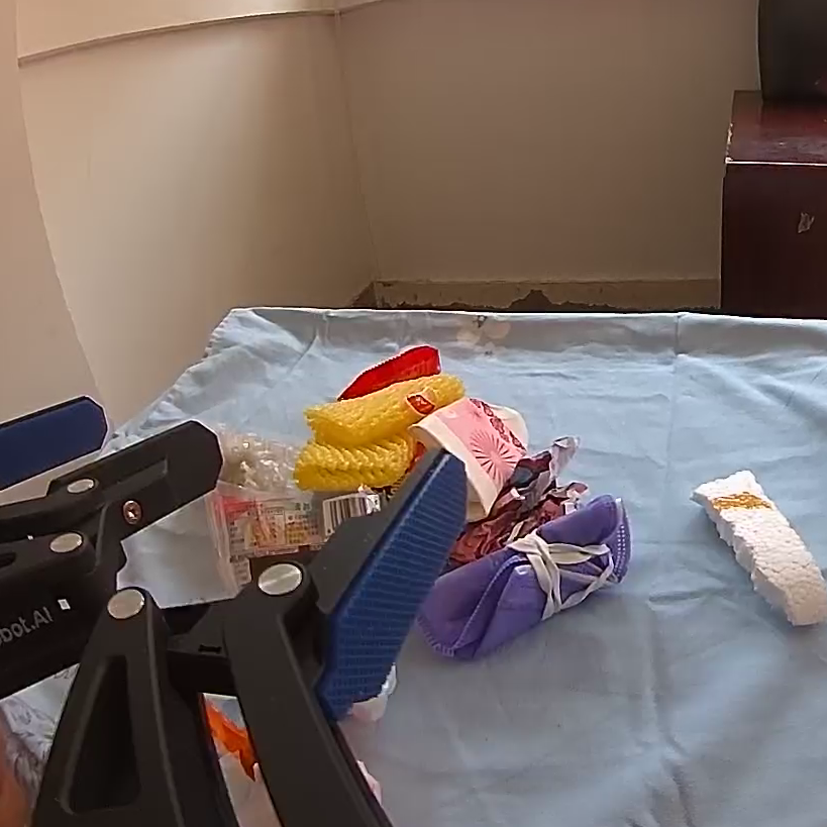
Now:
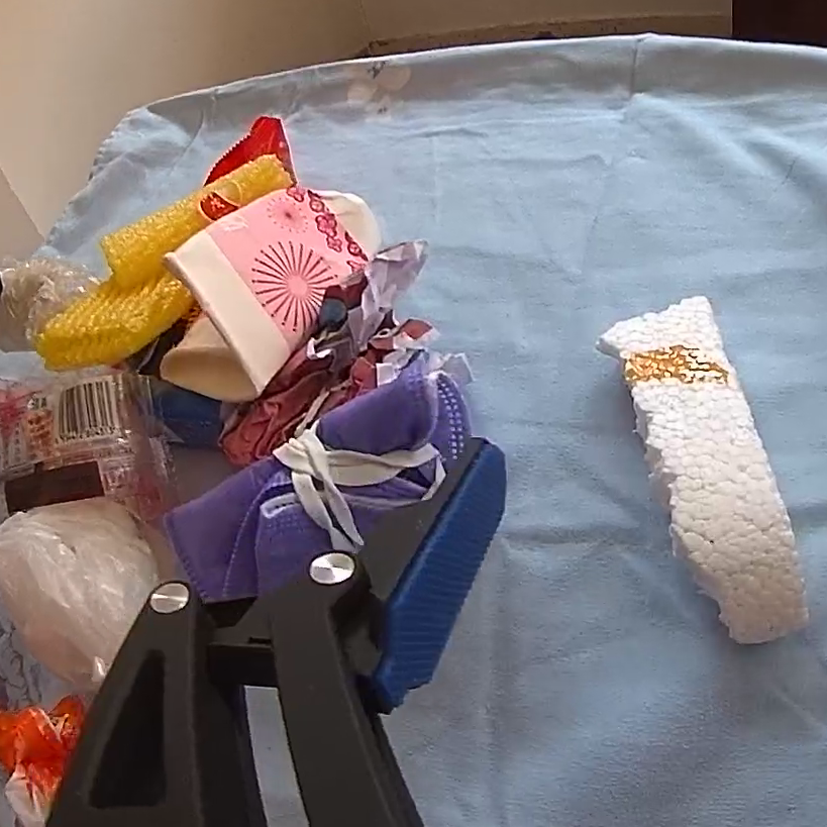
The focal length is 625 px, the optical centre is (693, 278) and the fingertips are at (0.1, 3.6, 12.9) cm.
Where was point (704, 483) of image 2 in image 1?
[769, 549]
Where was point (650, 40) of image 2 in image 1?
[686, 317]
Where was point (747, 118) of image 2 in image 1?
[757, 369]
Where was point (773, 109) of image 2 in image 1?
[773, 363]
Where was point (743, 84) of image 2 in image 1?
[751, 346]
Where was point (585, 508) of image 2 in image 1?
[695, 581]
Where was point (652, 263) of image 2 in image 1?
[711, 456]
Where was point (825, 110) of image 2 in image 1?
[806, 361]
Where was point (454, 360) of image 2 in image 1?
[618, 500]
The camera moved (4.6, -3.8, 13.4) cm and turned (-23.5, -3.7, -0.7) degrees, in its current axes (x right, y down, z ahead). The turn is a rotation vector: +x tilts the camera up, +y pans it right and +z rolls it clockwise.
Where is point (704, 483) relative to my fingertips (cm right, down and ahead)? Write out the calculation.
Match in image 1: (769, 549)
Lens distortion: too large to triangulate
Estimated depth ≈ 13.4 cm
Right of the camera ≈ 0.3 cm
Down from the camera ≈ 4.6 cm
Offset = (right, down, depth) − fingertips = (0.3, 4.6, 13.4) − (0.1, 3.6, 12.9) = (0.2, 1.0, 0.5) cm
Is that point where the fingertips would close? maybe
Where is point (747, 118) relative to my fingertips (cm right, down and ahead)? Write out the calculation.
Match in image 1: (757, 369)
Lens distortion: small
Corrected for the turn = (757, 369) rotated by (23.5, 3.7, 0.7) degrees = (801, 109)
Shift in x = 801 − 747 = 54 px
Pixels from centre = 801 − 693 = 108 px
Depth = (focal length × move right − pixels from centre × move ahead) / shift = (625 × 4.6 − 108 × 13.4) / 54 = (2875 − 1447.2) / 54 = 1427.8 / 54 = 26.4 cm
Right of the camera ≈ 2.4 cm
Down from the camera ≈ -7.0 cm
Offset = (right, down, depth) − fingertips = (2.4, -7.0, 26.4) − (0.1, 3.6, 12.9) = (2.3, -10.6, 13.5) cm
Is that point where the fingertips would close? no
